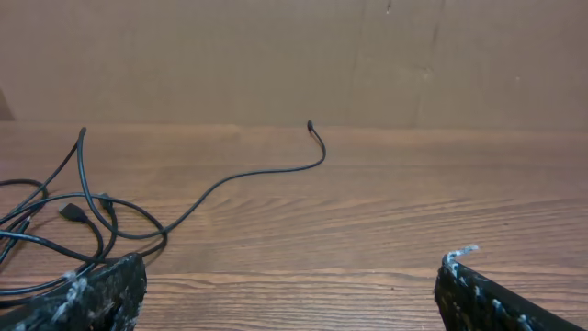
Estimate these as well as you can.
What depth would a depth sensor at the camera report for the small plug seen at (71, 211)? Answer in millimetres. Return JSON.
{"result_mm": 355}
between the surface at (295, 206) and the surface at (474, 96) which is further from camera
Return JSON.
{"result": "surface at (474, 96)"}
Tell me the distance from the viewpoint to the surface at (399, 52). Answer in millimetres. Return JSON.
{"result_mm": 564}
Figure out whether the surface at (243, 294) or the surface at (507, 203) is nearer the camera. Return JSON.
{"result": "surface at (243, 294)"}
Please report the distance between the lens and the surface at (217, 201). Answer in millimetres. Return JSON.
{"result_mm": 390}
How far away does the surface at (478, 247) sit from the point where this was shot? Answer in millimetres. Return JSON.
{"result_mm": 337}
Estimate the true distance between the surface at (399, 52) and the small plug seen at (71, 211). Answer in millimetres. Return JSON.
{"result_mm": 578}
